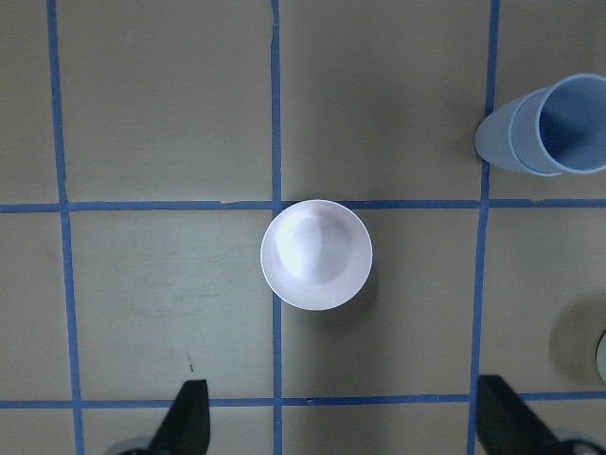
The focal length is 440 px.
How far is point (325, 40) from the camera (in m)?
0.478
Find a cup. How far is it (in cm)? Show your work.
Pixel: (316, 246)
Endpoints: (260, 254), (371, 254)
Size in pixels = 371 − 260 = 111 px
True size ≈ 12.0 cm
Depth = focal length × true size ÷ size in pixels = 440 × 12.0 ÷ 111 = 47.6 cm
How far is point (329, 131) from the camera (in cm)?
49.5
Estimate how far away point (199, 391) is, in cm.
13.4
